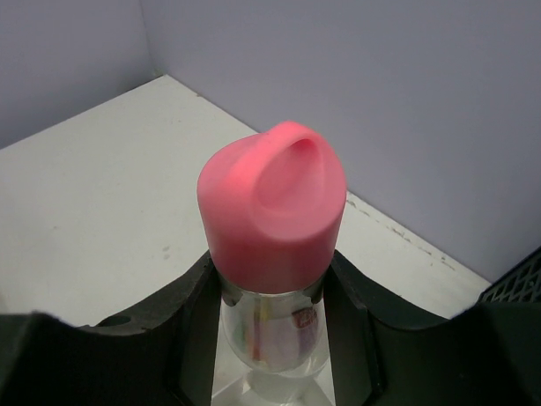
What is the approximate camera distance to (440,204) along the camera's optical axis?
0.405m

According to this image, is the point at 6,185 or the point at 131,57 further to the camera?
the point at 131,57

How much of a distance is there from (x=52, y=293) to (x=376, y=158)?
0.399 metres

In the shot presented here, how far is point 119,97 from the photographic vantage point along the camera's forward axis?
590mm

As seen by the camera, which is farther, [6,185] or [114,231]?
[6,185]

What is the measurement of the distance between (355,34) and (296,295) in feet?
1.072

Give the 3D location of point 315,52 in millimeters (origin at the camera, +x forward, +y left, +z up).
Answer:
(401, -53, 175)

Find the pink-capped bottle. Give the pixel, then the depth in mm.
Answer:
(271, 203), 93 mm

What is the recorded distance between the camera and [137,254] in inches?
15.92

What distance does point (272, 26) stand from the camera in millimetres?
422

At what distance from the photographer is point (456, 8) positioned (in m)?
0.286

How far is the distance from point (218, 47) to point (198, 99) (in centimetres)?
11.5

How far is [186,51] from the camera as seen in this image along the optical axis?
0.566 metres

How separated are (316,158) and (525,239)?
1.207 ft

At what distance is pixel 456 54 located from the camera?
1.000 ft

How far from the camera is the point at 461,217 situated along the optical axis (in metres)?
0.395

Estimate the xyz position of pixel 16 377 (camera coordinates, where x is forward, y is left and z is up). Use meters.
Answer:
(0.035, 0.026, -0.018)

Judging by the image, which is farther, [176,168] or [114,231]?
[176,168]
